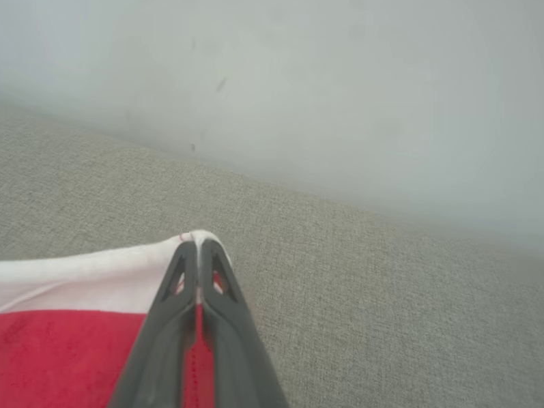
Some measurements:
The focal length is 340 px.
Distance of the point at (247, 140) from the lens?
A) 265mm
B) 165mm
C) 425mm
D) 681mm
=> C) 425mm
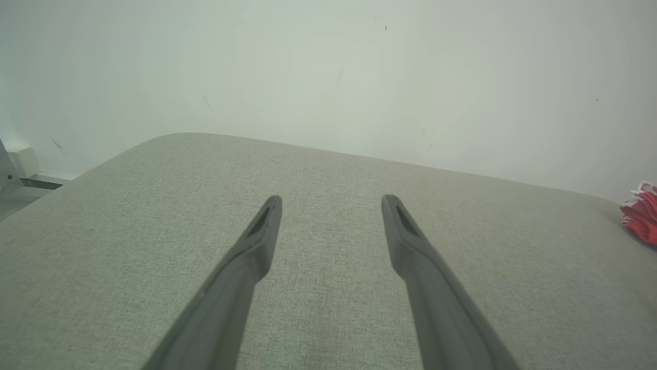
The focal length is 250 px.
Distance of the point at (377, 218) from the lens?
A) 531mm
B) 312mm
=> B) 312mm
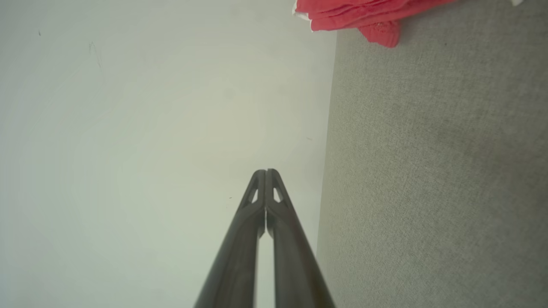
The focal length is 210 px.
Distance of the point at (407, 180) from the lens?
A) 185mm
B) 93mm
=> A) 185mm
